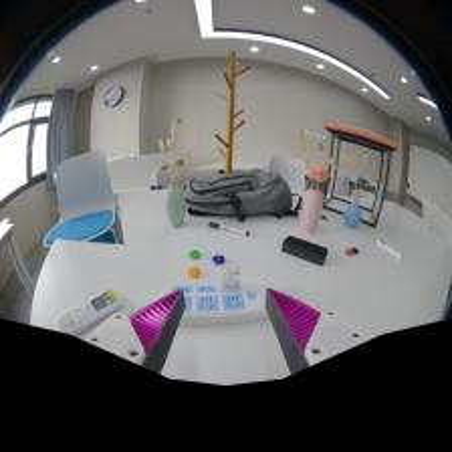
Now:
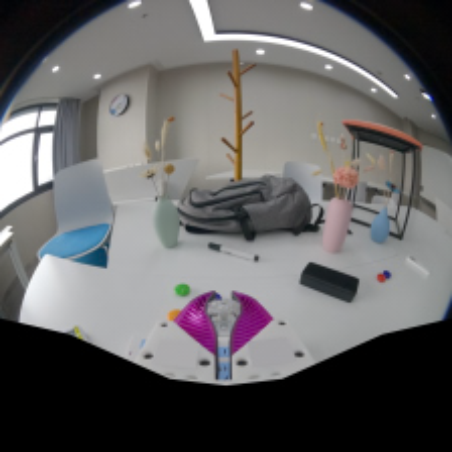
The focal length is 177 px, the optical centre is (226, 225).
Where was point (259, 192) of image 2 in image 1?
[249, 183]
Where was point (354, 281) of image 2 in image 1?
[323, 250]
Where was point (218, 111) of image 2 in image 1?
[210, 106]
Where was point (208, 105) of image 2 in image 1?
[200, 100]
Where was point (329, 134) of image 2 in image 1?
[317, 130]
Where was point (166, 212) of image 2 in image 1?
[176, 198]
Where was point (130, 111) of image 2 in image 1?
[124, 103]
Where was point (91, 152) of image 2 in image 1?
[83, 143]
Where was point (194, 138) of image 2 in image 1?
[185, 130]
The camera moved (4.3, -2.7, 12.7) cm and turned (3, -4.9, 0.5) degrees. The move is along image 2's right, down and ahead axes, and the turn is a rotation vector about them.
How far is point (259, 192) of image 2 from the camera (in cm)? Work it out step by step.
Same point in image 1: (249, 183)
Lens distortion: small
Without the rotation = (249, 183) rotated by (-3, 4.9, -0.5) degrees = (264, 192)
Shift in x = 264 − 259 = 5 px, too small to triangulate
Estimated depth ≈ 55.9 cm
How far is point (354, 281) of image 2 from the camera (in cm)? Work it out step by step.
Same point in image 1: (323, 250)
Lens distortion: too large to triangulate
Estimated depth ≈ 27.6 cm
